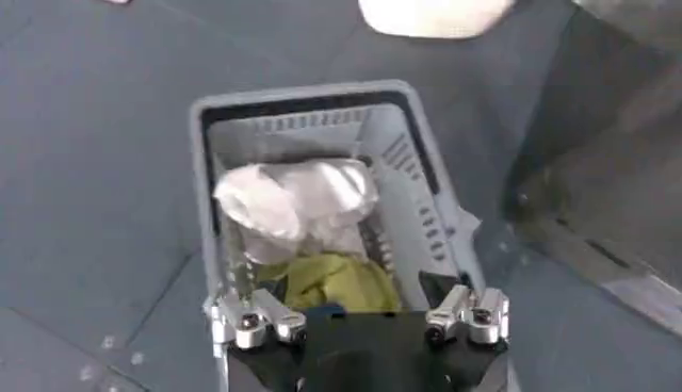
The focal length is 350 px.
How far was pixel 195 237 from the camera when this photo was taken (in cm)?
83.7
